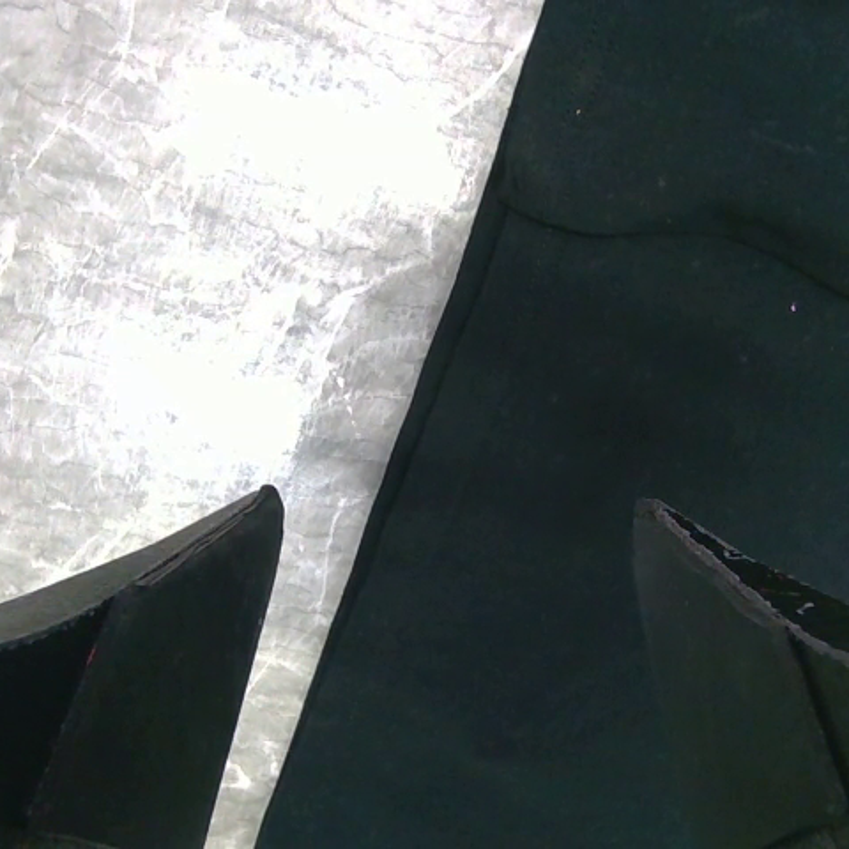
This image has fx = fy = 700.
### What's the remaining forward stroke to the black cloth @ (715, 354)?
7.5cm

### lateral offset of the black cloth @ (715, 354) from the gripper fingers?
7.8cm to the right

